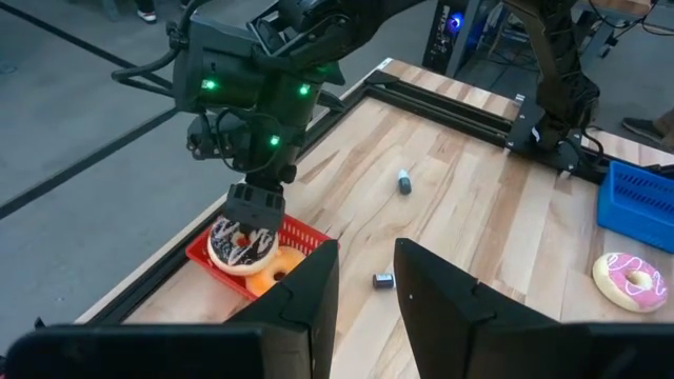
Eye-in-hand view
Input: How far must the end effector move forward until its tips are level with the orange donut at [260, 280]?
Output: Looking down the gripper's axis, the fingertips are behind the orange donut at [260, 280] by 9.8 inches.
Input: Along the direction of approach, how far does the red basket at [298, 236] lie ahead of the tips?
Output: The gripper's remaining advance to be level with the red basket at [298, 236] is 11.8 inches.
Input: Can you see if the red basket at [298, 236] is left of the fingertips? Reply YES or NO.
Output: YES
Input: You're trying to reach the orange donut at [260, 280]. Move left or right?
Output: The side of the gripper that the orange donut at [260, 280] is on is the left.
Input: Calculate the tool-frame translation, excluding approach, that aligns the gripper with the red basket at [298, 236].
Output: To line the gripper up with the red basket at [298, 236] in its own frame, it should move 2.5 inches left and 5.8 inches down.
